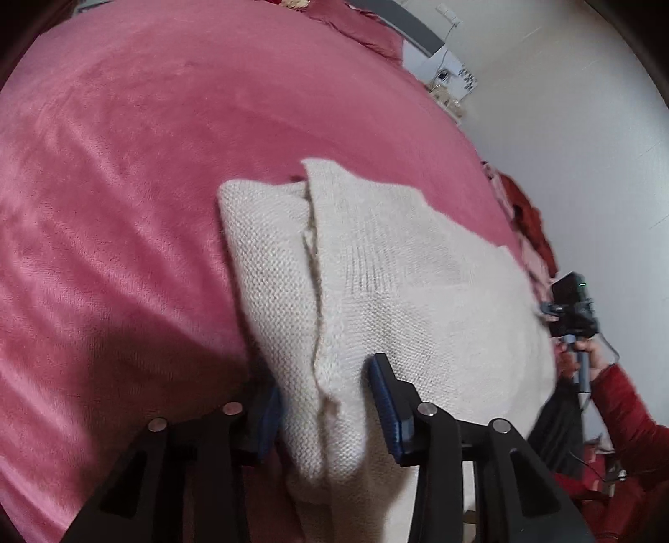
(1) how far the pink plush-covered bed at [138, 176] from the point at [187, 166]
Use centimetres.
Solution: 3.2
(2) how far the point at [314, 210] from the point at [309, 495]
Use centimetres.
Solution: 14.3
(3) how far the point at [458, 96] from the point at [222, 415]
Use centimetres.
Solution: 231.5
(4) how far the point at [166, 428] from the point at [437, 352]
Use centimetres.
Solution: 15.3
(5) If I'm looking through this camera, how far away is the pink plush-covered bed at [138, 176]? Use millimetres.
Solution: 106
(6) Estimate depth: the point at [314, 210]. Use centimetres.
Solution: 13.5
